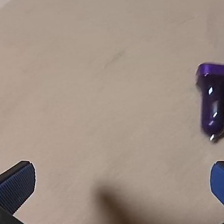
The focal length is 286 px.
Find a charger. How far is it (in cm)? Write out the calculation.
Location: (213, 98)
Edges: (213, 63), (216, 140)
Span in the image = √((216 - 213)² + (140 - 63)²) = 77 px
Actual span ≈ 6.0 cm
Distance = focal length · actual span / span in the image = 286 · 6.0 / 77 = 22.3 cm
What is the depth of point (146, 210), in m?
0.193
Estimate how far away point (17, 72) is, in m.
0.267
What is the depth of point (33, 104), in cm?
24.5
